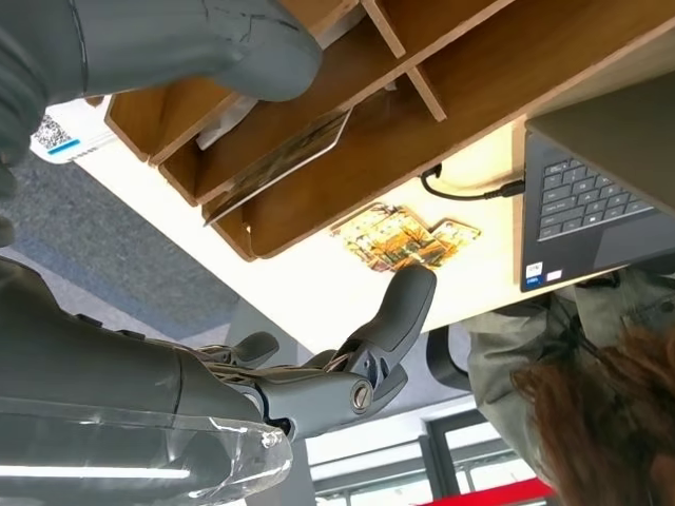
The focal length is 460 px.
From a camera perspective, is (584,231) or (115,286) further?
(115,286)

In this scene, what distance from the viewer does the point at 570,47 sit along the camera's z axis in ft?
0.50

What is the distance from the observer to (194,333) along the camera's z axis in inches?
82.03

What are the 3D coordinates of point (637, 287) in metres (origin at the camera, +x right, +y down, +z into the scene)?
(0.458, 0.053, 0.703)

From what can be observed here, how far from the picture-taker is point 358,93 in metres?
0.16

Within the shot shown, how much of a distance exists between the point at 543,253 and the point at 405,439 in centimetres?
367.0

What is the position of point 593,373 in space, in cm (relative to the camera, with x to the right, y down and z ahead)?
(39.3, 18.6, 70.5)

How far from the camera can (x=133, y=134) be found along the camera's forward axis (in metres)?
0.18

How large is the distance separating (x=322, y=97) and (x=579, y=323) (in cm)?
73.2

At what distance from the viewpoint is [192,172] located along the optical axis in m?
0.19

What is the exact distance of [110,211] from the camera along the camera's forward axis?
1.43 metres

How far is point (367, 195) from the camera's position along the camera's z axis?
0.17 m

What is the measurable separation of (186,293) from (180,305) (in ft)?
0.28

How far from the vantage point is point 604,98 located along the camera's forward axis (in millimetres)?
312

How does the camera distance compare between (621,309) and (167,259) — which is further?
(167,259)

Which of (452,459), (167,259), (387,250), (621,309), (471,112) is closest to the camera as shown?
(471,112)

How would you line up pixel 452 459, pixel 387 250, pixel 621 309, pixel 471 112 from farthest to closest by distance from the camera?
pixel 452 459
pixel 621 309
pixel 387 250
pixel 471 112

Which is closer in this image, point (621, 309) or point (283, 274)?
point (283, 274)

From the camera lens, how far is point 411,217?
0.41 metres

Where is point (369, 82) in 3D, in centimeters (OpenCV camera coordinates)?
(1.1, -6.0, 16.2)

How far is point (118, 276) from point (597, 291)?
1561mm

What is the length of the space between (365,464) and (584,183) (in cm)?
393.7

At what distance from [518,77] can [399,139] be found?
4.6 cm
